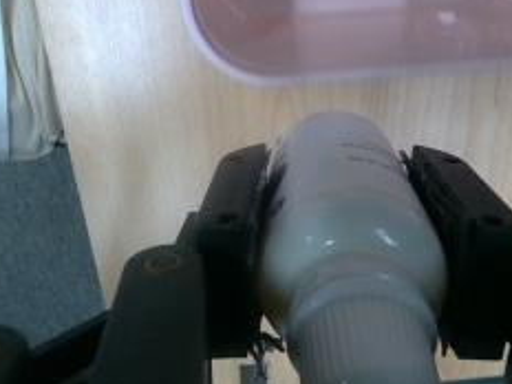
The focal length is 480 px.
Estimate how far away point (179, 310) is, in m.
0.061
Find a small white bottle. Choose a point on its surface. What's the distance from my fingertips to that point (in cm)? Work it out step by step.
Where the fingertips would meet: at (328, 193), depth ≈ 11.2 cm
Small white bottle: at (352, 268), depth ≈ 6.8 cm
Forward = object depth - fingertip depth = 6.8 - 11.2 = -4.4 cm
Right of the fingertips ≈ 0.0 cm
Down from the fingertips ≈ 0.8 cm
Total distance = √(forward² + right² + down²) = √((-4.4)² + 0.0² + 0.8²) = 4.5 cm
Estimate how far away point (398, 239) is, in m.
0.073
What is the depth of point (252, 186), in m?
0.086
